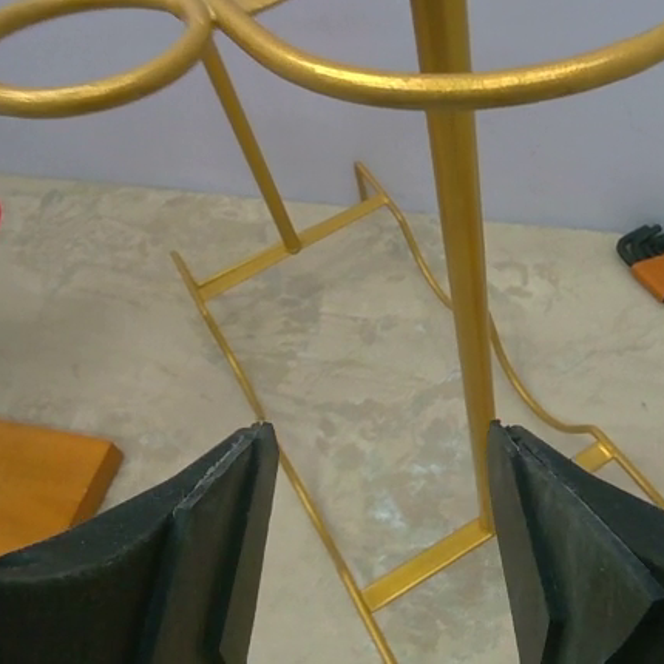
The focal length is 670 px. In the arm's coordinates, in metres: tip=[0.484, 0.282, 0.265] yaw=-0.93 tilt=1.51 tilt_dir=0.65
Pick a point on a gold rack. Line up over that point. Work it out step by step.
Gold rack: pixel (443, 91)
Where the gripper would land: (382, 421)
Gap right in the picture ≈ 0.020 m
Gap up in the picture ≈ -0.005 m, after correcting for the viewing angle (in raw pixels, the point is above the landing spot)
Picture right, in the arm's axes = (cos(yaw), sin(yaw)) = (cos(-0.93), sin(-0.93)) = (0.598, -0.802)
Picture up, in the arm's axes = (-sin(yaw), cos(yaw)) = (0.802, 0.598)
Move = gap right × picture right + gap up × picture up = 0.020 × (0.598, -0.802) + (-0.005) × (0.802, 0.598) = (0.008, -0.019) m
Target = tip + move = (0.484, 0.282) + (0.008, -0.019) = (0.492, 0.263) m
Distance to move = √(0.008² + (-0.019)²) = 0.021 m
Lined up already (within 0.02 m)? 0.021 ≥ 0.02, so no
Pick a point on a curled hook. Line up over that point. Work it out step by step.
Curled hook: pixel (102, 93)
Where the gripper would land: (382, 421)
Gap right in the picture ≈ -0.023 m
Gap up in the picture ≈ 0.001 m
Picture right, in the arm's axes = (cos(yaw), sin(yaw)) = (cos(-0.93), sin(-0.93)) = (0.598, -0.802)
Picture up, in the arm's axes = (-sin(yaw), cos(yaw)) = (0.802, 0.598)
Move = gap right × picture right + gap up × picture up = -0.023 × (0.598, -0.802) + 0.001 × (0.802, 0.598) = (-0.013, 0.019) m
Target = tip + move = (0.484, 0.282) + (-0.013, 0.019) = (0.471, 0.301) m
Distance to move = √((-0.013)² + 0.019²) = 0.023 m
Lined up already (within 0.02 m)? 0.023 ≥ 0.02, so no
